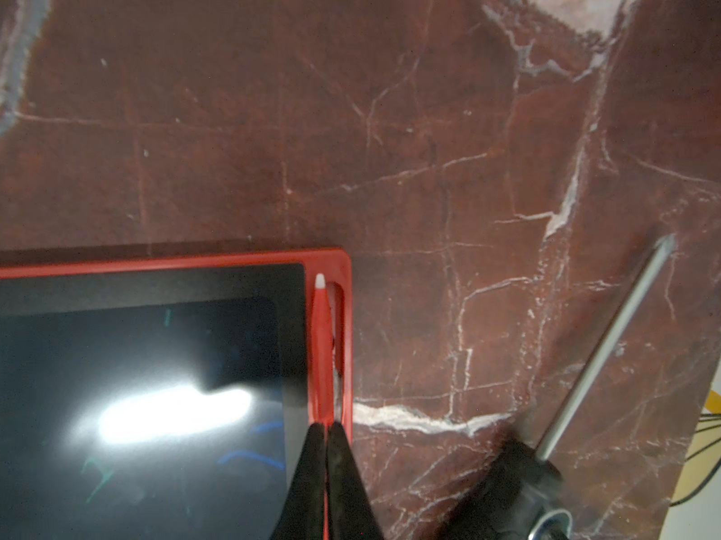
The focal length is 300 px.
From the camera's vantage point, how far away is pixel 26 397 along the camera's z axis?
0.255ft

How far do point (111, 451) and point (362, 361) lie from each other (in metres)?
0.087

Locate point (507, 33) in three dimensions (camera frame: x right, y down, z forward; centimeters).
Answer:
(4.4, -6.8, 9.8)

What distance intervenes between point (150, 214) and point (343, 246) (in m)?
0.058

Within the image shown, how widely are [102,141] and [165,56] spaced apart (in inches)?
1.04

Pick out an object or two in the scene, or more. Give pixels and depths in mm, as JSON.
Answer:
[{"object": "writing tablet", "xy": [134, 267], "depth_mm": 78}, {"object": "red stylus", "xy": [320, 337], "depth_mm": 97}, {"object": "screwdriver", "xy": [601, 355], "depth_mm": 137}]

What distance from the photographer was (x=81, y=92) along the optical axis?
67mm

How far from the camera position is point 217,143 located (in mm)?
80

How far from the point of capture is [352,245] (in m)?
0.100

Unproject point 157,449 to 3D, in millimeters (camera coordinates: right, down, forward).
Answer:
(-68, 56, 94)

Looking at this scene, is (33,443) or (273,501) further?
(273,501)

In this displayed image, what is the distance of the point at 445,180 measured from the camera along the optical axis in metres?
0.105

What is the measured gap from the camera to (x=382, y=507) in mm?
137

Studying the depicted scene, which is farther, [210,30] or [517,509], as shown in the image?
[517,509]

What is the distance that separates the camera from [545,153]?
114 mm

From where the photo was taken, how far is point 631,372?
162 mm

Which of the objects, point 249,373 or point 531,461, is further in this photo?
point 531,461

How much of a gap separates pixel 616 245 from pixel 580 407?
0.073 m
